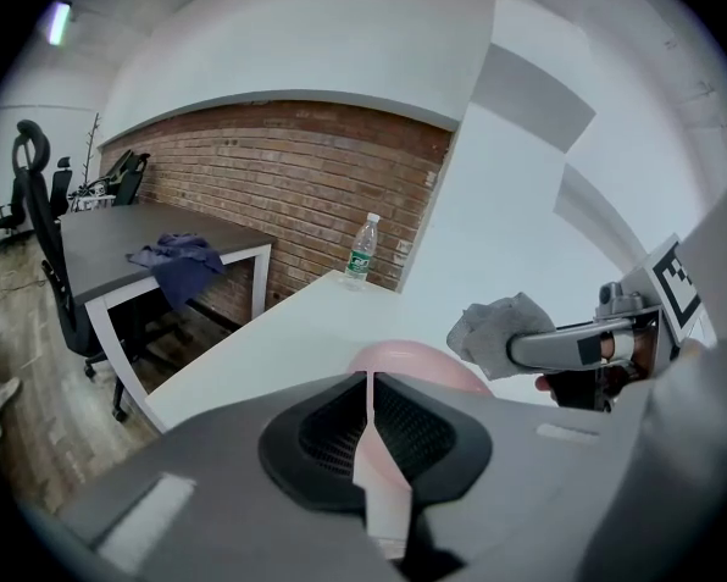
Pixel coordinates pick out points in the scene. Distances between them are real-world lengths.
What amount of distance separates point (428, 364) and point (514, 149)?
708mm

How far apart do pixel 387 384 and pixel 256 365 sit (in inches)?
8.38

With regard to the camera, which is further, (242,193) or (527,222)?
(242,193)

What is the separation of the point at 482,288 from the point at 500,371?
0.54 meters

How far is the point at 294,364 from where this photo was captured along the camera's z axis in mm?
251

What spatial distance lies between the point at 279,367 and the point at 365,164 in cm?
79.4

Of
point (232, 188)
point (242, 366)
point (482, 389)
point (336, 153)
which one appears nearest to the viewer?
point (242, 366)

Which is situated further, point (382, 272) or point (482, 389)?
point (382, 272)

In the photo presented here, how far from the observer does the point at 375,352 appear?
0.945 feet

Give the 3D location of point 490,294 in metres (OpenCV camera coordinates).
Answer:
(0.453, 0.016, 0.572)

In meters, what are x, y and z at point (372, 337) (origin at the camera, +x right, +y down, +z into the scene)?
(0.018, 0.095, 0.367)

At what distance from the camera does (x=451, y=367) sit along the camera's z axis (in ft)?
0.97

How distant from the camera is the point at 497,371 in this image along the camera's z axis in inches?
5.29

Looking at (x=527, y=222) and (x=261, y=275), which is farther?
(x=261, y=275)

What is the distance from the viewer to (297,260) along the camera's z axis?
2.905 ft

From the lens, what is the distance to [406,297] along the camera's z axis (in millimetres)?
640

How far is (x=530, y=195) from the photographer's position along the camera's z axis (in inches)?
17.17

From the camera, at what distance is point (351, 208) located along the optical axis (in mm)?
758

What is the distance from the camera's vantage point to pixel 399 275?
822 millimetres

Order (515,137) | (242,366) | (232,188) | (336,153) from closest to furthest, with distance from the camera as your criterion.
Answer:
(242,366) → (515,137) → (336,153) → (232,188)

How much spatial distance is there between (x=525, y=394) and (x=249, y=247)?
3.369 ft

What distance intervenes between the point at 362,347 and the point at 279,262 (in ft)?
2.50

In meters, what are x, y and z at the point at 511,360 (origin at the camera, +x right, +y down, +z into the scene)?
(0.127, 0.061, 0.127)
